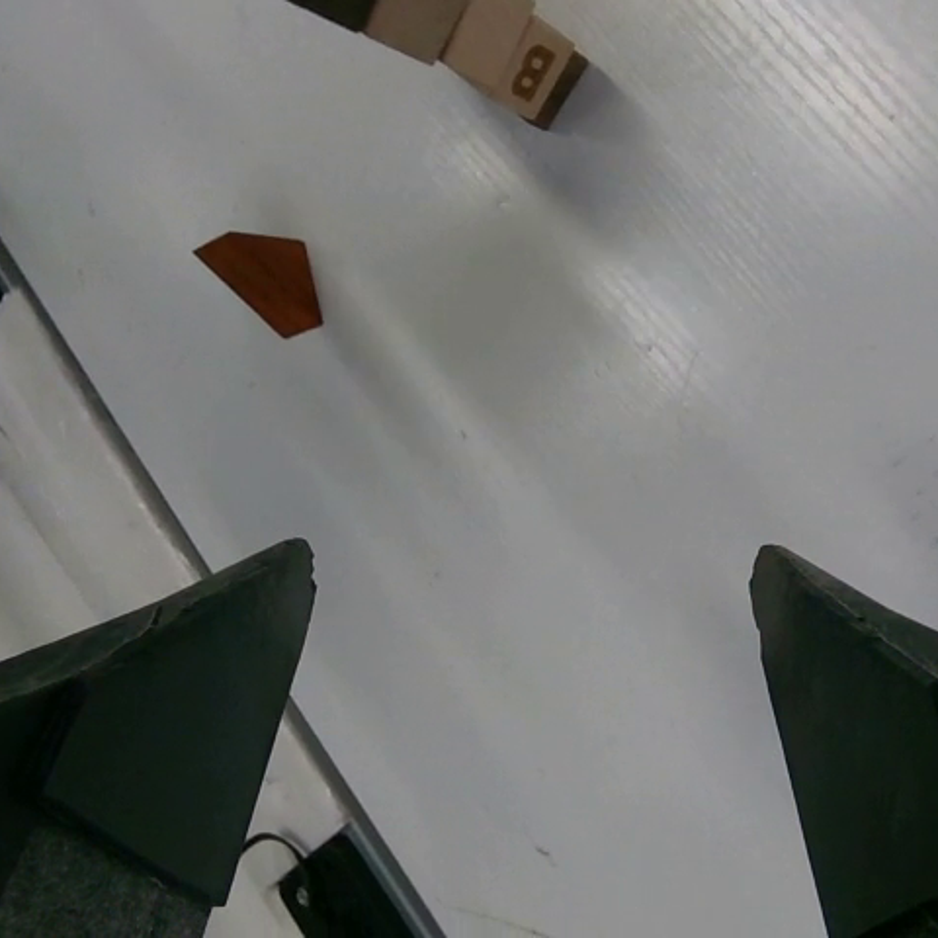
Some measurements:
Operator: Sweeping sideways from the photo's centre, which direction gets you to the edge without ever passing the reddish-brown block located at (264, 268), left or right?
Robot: right
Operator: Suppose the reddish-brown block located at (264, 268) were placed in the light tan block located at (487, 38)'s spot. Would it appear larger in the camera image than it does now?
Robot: yes
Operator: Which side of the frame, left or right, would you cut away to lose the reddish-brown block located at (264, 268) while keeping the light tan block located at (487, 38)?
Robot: left
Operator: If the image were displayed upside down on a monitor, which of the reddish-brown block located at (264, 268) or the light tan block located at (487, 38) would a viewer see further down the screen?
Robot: the light tan block
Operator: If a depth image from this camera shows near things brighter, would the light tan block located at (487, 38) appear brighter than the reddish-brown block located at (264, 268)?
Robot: yes
